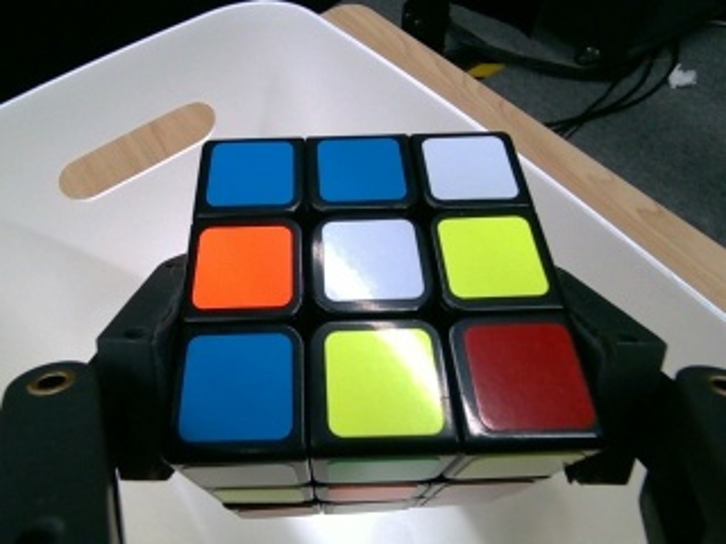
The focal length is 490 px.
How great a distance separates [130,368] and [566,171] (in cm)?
35.3

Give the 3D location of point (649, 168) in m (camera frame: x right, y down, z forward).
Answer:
(0.654, -0.237, 1.190)

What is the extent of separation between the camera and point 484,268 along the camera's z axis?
8.2cm

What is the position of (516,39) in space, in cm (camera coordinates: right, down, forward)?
(42.2, -64.6, 140.6)

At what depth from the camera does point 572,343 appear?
7.6 centimetres

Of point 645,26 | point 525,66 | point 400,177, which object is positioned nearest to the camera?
point 400,177

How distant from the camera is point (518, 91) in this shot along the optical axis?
1.329m

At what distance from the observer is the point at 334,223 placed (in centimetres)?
8.5

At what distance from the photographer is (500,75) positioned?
1358 millimetres

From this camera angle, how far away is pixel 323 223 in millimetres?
85

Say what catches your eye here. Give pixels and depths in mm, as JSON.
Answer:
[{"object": "white tub", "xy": [53, 261], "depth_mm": 237}, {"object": "scrambled colour cube", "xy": [370, 316], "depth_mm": 77}]

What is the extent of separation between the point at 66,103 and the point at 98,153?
20.5 cm

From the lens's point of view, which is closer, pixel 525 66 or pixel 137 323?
pixel 137 323

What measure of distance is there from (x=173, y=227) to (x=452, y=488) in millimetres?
242

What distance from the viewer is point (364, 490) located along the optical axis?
0.272 feet

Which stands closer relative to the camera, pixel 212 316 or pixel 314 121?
pixel 212 316

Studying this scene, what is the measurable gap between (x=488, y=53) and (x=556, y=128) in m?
0.295

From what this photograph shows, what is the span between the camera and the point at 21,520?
0.044m
